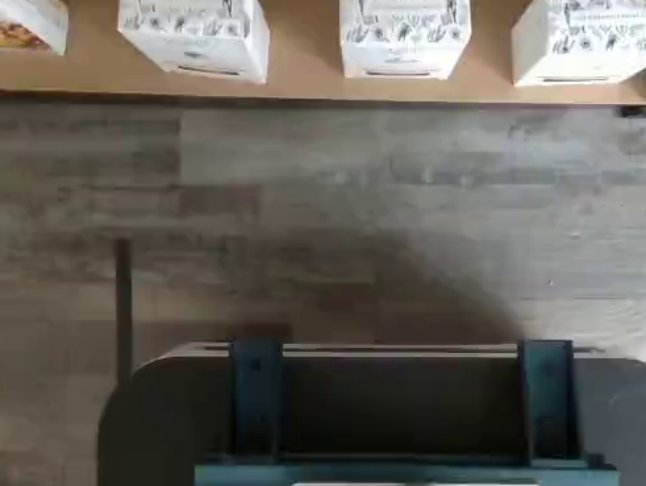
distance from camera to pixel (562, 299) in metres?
0.975 metres

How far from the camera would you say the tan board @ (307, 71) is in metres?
0.919 metres

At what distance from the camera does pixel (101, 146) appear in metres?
1.009 metres

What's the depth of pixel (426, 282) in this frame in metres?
0.987 metres

